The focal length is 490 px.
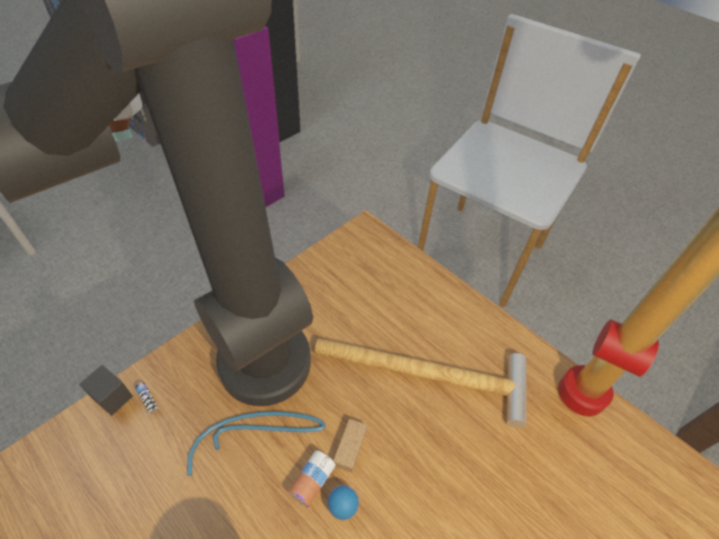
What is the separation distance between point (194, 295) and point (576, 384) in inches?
58.30

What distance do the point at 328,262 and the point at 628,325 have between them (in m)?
0.494

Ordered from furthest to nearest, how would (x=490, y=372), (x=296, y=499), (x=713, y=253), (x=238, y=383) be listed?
(x=490, y=372) → (x=238, y=383) → (x=296, y=499) → (x=713, y=253)

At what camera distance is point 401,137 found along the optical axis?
2545mm

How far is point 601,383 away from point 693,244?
0.258m

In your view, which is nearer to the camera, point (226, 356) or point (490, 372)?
point (226, 356)

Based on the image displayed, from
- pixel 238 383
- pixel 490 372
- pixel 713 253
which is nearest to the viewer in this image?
pixel 713 253

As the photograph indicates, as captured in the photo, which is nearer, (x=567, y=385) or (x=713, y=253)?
(x=713, y=253)

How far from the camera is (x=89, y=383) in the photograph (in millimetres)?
672

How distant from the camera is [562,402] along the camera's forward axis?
2.418 ft

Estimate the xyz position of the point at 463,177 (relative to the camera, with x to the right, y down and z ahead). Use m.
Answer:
(0.353, -0.313, 1.648)

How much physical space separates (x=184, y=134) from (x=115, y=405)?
463 millimetres

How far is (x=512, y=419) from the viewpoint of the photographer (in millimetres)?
691

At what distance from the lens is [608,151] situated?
8.368 feet

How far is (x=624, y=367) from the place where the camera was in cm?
62.2

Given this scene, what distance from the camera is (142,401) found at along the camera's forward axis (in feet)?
2.293

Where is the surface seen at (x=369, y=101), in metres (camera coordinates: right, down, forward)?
(0.059, -0.956, 2.753)

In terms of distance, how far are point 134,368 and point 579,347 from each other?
155.5 cm

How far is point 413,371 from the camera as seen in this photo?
2.418 feet

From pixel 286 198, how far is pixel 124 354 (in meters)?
0.944

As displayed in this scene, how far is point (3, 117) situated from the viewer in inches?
17.71

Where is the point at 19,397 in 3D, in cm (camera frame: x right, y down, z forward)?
(-109.8, 41.3, 156.6)

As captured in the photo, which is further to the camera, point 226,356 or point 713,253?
point 226,356
